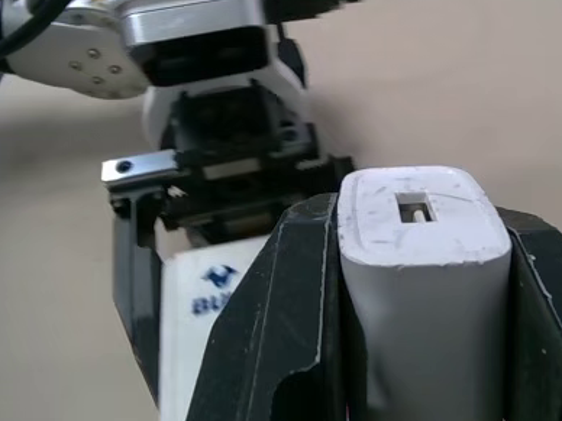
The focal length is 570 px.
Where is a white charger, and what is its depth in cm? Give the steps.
Position in the image: (420, 295)
Edge pixels: (361, 327), (504, 327)
Apparent span = 504 - 361 = 143 px
True span ≈ 1.8 cm
Distance from the camera = focal length · true span / apparent span = 570 · 1.8 / 143 = 7.2 cm
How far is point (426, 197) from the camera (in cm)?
8.2
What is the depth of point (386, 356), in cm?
7.0
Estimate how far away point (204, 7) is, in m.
0.166
